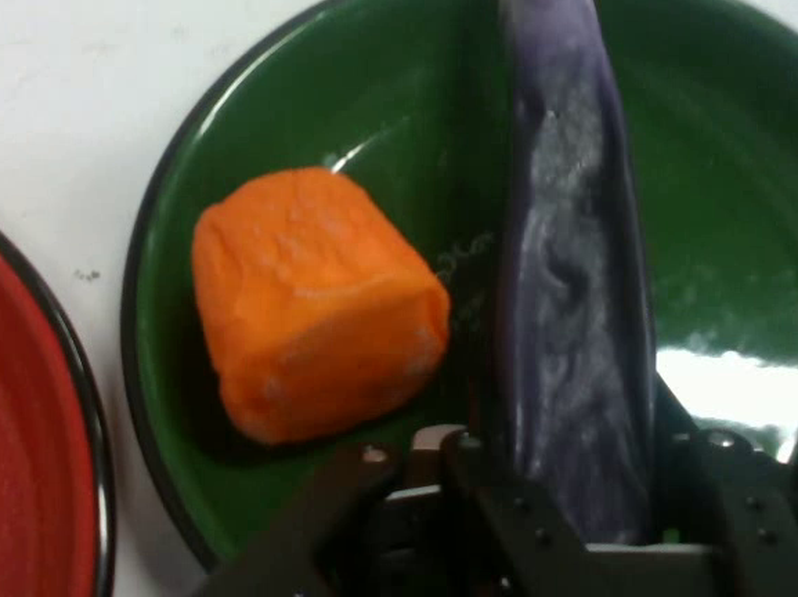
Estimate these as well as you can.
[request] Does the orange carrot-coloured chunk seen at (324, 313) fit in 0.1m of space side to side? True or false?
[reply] True
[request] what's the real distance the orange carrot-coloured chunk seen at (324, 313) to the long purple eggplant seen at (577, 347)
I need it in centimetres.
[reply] 5.5cm
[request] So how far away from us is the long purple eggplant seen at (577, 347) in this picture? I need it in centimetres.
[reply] 16.1cm
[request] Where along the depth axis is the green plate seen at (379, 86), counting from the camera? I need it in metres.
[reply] 0.266m
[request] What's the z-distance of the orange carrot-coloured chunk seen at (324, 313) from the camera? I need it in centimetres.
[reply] 18.1cm
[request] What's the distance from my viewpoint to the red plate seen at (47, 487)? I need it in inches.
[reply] 8.0in
